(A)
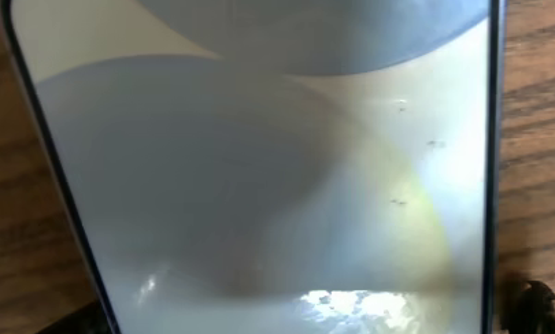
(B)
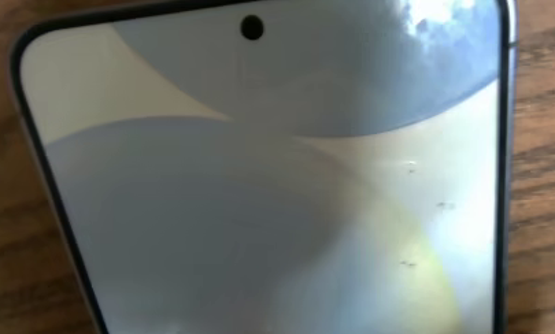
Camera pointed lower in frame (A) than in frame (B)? yes
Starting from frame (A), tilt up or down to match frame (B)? up
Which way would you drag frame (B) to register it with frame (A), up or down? up
